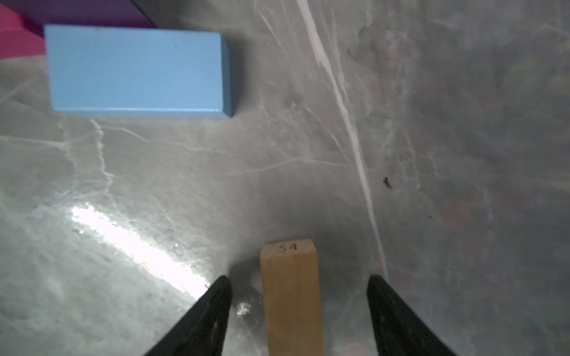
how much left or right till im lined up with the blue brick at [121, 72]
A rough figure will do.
6 centimetres to the left.
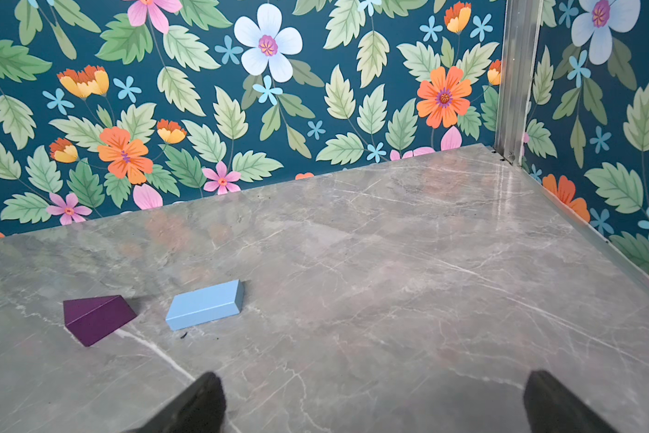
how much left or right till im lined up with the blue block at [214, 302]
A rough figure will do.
13 centimetres to the left.
